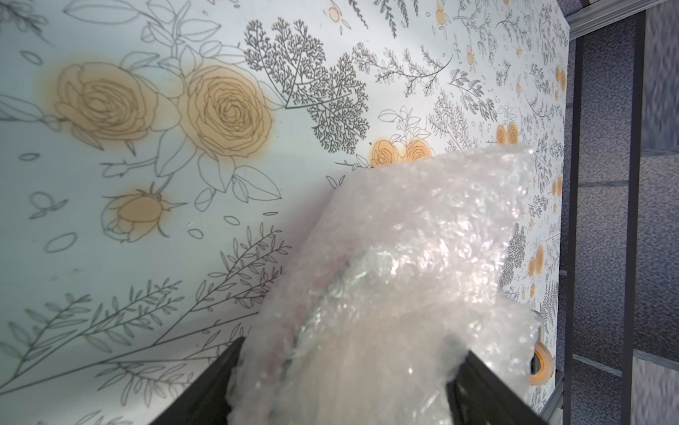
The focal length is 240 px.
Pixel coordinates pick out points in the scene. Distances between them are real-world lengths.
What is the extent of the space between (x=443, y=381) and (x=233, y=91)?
0.464 feet

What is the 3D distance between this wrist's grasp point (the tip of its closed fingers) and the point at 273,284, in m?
0.051

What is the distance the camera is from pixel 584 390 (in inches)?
20.29

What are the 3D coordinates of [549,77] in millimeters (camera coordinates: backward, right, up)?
(-419, 362, 220)

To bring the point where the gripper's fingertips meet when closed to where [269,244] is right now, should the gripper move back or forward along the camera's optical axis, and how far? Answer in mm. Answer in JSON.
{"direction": "forward", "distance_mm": 30}

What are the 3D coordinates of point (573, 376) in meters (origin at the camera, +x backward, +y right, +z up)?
(-0.530, 0.512, -0.345)

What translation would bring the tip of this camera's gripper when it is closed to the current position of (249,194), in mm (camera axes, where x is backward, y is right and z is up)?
(-24, -47, 58)

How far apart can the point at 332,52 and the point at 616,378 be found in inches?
30.04

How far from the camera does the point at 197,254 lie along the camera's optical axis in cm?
10.6

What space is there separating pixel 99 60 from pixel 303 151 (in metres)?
0.085

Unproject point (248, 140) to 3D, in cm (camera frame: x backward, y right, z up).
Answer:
(-11.8, -4.7, 3.3)

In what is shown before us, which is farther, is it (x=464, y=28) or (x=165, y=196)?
(x=464, y=28)

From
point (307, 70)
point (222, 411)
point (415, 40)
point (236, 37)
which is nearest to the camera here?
point (222, 411)

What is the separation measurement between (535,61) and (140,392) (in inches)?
21.91

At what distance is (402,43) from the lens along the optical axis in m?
0.185

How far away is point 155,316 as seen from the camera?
3.84 inches

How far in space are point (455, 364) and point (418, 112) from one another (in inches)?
6.88

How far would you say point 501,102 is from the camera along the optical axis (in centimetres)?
30.1

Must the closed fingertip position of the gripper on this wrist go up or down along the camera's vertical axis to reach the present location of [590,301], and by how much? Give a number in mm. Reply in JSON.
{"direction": "down", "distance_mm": 130}

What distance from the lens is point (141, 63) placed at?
93mm

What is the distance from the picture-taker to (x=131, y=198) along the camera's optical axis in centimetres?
9.2

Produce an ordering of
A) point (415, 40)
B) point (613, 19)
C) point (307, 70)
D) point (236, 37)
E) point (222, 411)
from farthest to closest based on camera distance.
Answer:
point (613, 19) > point (415, 40) > point (307, 70) > point (236, 37) > point (222, 411)

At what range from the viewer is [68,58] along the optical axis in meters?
0.082

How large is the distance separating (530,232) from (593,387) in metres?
0.413

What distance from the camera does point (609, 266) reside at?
48.6cm

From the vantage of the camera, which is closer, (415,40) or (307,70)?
(307,70)

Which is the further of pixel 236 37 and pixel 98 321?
pixel 236 37
